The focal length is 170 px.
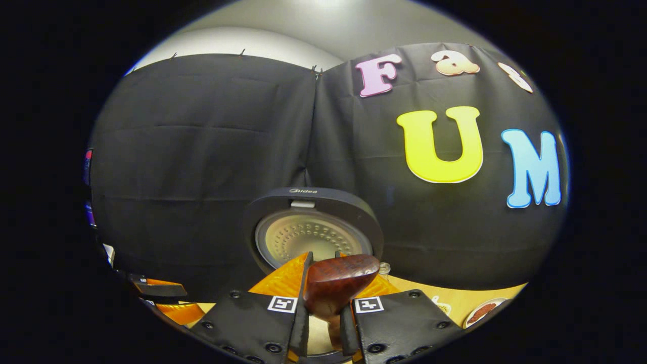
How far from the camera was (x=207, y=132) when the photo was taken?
63.5cm

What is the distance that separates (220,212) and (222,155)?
0.334 metres

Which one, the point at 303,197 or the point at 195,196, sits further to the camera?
the point at 195,196

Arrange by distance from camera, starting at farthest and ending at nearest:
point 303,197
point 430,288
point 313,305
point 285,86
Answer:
point 285,86 > point 430,288 > point 303,197 > point 313,305

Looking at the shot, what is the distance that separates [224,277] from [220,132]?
3.207ft

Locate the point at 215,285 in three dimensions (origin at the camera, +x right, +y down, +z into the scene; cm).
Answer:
(-70.8, 72.7, 66.2)

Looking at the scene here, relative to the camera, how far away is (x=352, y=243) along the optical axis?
0.741 ft

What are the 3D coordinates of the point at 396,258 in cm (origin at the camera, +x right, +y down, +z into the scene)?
(28.1, 32.5, 53.9)

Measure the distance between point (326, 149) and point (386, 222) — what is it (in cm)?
47.9

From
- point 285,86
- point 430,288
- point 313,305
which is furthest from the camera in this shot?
point 285,86

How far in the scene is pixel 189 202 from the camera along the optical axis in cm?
62.0

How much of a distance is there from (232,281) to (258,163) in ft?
2.856

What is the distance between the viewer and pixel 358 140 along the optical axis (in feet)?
2.253

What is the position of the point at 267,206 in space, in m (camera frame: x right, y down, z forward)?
(-0.077, 0.032, 0.204)

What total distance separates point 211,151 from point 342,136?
678mm

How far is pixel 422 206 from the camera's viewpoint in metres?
0.489

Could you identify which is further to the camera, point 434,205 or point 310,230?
point 434,205

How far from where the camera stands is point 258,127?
2.616 ft

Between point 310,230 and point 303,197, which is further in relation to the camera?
point 310,230

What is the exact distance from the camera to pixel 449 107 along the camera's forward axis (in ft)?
1.300

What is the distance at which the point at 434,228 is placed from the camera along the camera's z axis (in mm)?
449

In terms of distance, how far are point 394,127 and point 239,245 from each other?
1.021 m

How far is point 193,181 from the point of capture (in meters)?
0.625
